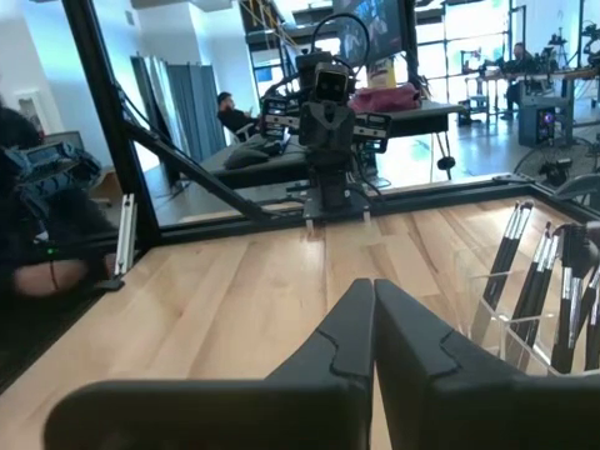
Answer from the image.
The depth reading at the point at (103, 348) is 48 cm.
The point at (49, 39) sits 444 cm from the camera.
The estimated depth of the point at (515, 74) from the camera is 412 cm.
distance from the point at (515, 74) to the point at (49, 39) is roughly 490 cm
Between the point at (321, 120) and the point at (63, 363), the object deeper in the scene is the point at (321, 120).
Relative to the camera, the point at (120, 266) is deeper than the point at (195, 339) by 23 cm.
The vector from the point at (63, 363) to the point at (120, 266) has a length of 25 cm.
